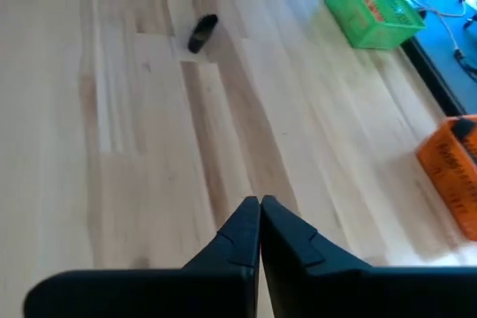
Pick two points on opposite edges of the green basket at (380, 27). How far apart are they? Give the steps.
Physical span: about 12.8 cm
Edges: (340, 24), (424, 24)
Span in pixels = 424 - 340 = 84 px
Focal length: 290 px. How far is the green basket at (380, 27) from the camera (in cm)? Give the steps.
Depth = focal length * physical span / span in pixels = 290 * 12.8 / 84 = 44.2 cm
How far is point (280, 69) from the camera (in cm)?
37.3
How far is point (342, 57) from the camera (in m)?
0.432
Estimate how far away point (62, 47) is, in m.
0.283
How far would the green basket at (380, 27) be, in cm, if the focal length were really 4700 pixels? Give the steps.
Depth = focal length * physical span / span in pixels = 4700 * 12.8 / 84 = 716.2 cm
